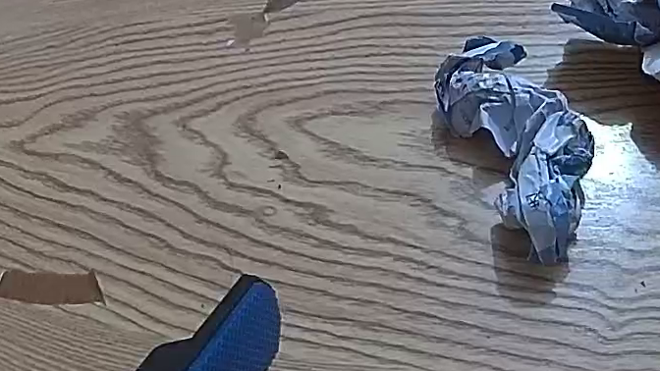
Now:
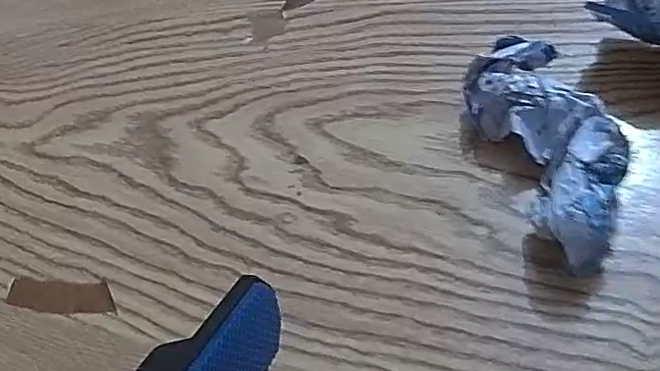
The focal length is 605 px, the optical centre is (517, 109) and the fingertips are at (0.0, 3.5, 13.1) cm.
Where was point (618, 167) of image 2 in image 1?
[581, 159]
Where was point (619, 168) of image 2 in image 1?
[582, 160]
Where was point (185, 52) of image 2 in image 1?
[169, 54]
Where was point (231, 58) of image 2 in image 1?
[214, 59]
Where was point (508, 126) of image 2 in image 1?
[477, 122]
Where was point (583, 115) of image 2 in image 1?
[548, 110]
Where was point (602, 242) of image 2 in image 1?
[566, 231]
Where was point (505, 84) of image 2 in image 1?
[474, 82]
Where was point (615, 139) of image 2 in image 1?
[578, 133]
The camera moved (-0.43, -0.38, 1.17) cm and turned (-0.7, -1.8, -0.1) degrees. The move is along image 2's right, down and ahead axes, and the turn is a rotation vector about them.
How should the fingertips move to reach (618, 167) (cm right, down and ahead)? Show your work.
In image 1: (581, 159)
Lens distortion: small
With the camera's turn undone = (581, 159) rotated by (0.7, 1.8, 0.1) degrees = (600, 152)
Disparity in x = 600 - 618 = -18 px
Pixels from centre = 600 - 517 = 83 px
Depth = (focal length · move right - pixels from centre · move ahead) / disparity = (605 · (-0.43) - 83 · 1.17) / (-18) = (-260.15 - 97.11) / (-18) = -357.26 / (-18) = 19.8 cm
Right of the camera = (x - centre x) · depth / focal length = (618 - 517) · 19.8 / 605 = 3.3 cm
Down from the camera = (y - centre y) · depth / focal length = (167 - 109) · 19.8 / 605 = 1.9 cm
Offset = (right, down, depth) - fingertips = (3.3, 1.9, 19.8) - (0.0, 3.5, 13.1) = (3.3, -1.6, 6.7) cm
Would closing now pinch that exact spot? no
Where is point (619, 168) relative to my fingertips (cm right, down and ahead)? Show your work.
In image 1: (582, 160)
Lens distortion: small
With the camera's turn undone = (582, 160) rotated by (0.7, 1.8, 0.1) degrees = (601, 153)
Disparity in x = 601 - 619 = -18 px
Pixels from centre = 601 - 517 = 84 px
Depth = (focal length · move right - pixels from centre · move ahead) / disparity = (605 · (-0.43) - 84 · 1.17) / (-18) = (-260.15 - 98.28) / (-18) = -358.43 / (-18) = 19.9 cm
Right of the camera = (x - centre x) · depth / focal length = (619 - 517) · 19.9 / 605 = 3.4 cm
Down from the camera = (y - centre y) · depth / focal length = (168 - 109) · 19.9 / 605 = 1.9 cm
Offset = (right, down, depth) - fingertips = (3.4, 1.9, 19.9) - (0.0, 3.5, 13.1) = (3.4, -1.6, 6.8) cm
Would closing now pinch that exact spot? no
